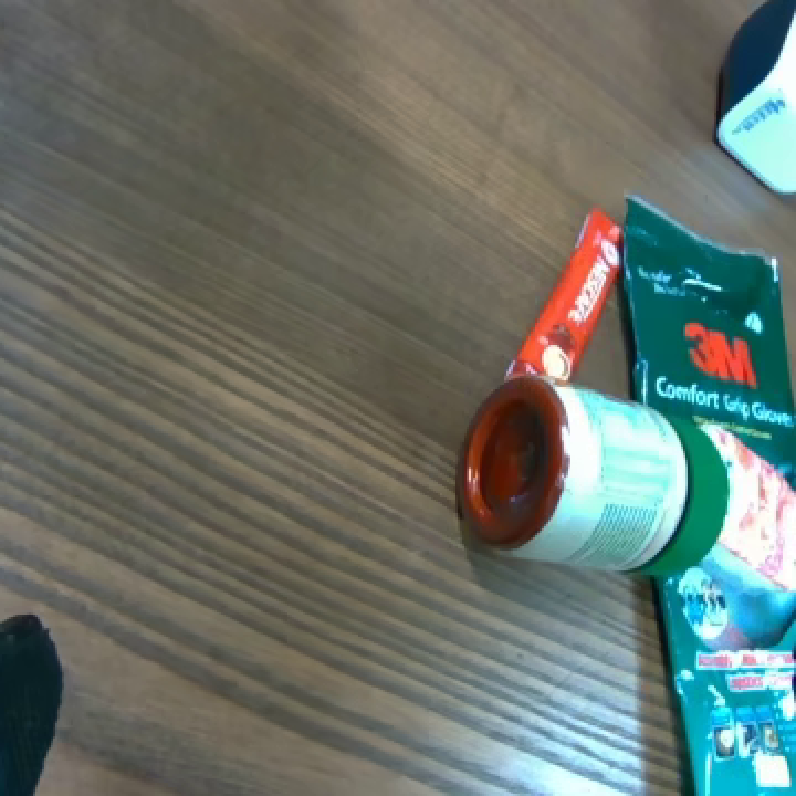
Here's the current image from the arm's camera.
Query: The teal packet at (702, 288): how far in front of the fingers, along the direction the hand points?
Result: I'd say 313 millimeters.
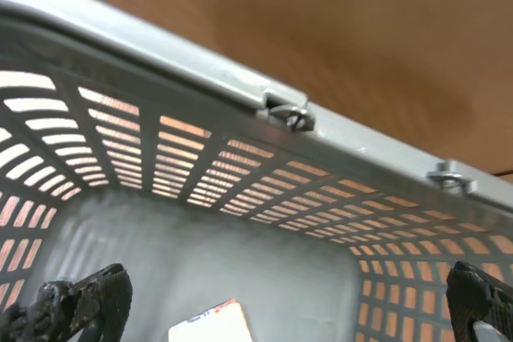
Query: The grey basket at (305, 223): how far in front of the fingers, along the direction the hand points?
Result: I'd say 200 millimeters.
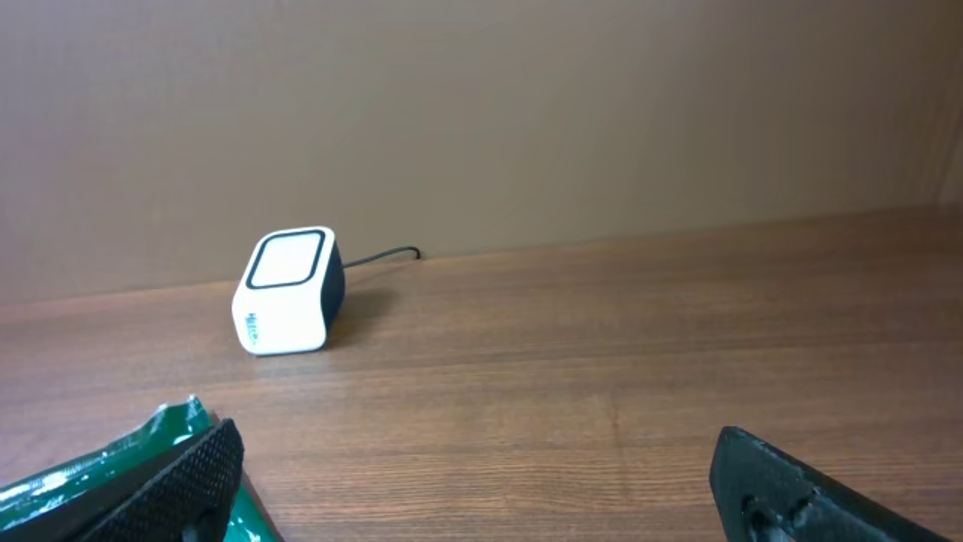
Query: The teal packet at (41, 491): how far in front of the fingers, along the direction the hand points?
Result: I'd say 163 millimeters.
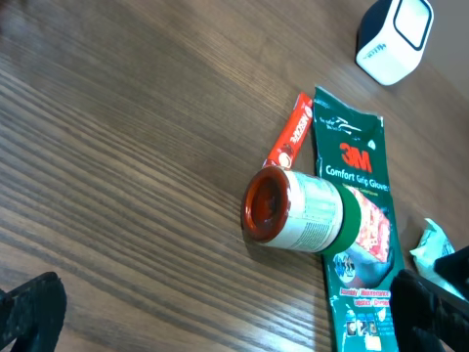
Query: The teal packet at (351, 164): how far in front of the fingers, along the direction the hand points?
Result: I'd say 271 millimeters.
